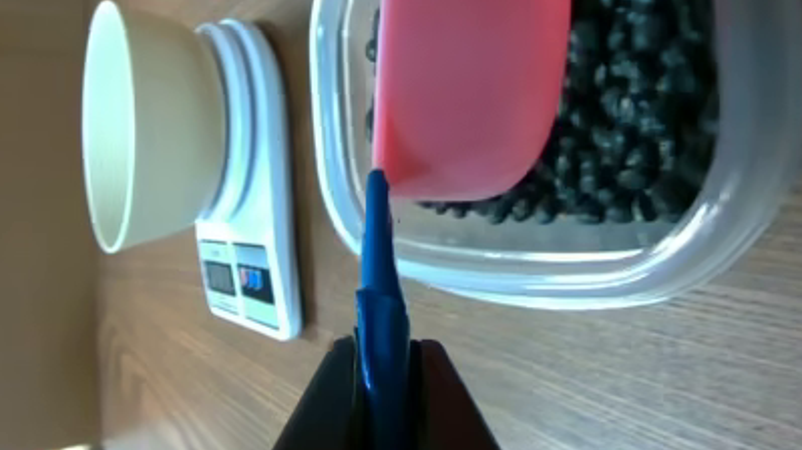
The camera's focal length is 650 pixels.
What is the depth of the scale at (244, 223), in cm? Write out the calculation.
True size: about 21.3 cm
Opposite edges: (231, 20), (252, 329)
Apparent size = sqrt((252 - 231)^2 + (329 - 20)^2) = 310 px
Distance from the camera = focal length * true size / apparent size = 650 * 21.3 / 310 = 44.7 cm
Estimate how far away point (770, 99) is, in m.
0.109
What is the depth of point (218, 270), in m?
0.499
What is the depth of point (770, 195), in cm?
11.3
